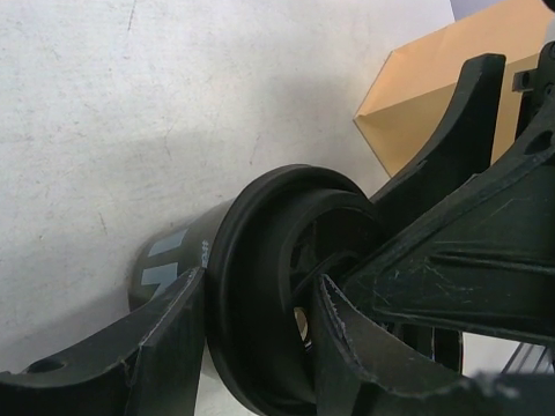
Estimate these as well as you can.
1. I'd like the distance from the camera to the point at (168, 73). Measure in inches.
9.6in or so.
2. Does the point at (52, 136) appear closer to the camera than the point at (104, 354) in this picture? Yes or no?
no
3. Please tell me the depth of the point at (470, 309) as seen from the camera. Measure in inches.
Somewhere near 5.9in.
